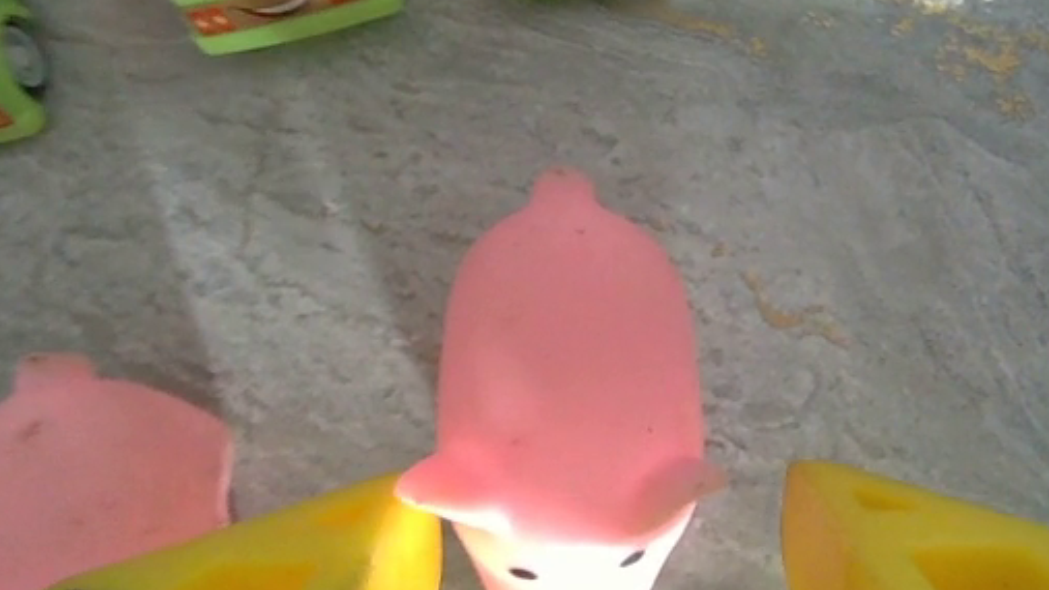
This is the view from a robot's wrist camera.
To move the rounded pale-pink pig toy at pixel (87, 473) toward the middle of the image, do I slide it right or left?
a. right
b. left
a. right

With left and right reversed by mistake, which of the pink pig toy at pixel (570, 473) or the rounded pale-pink pig toy at pixel (87, 473) would be picked as 'the one on the right'?
a. the rounded pale-pink pig toy
b. the pink pig toy
a. the rounded pale-pink pig toy

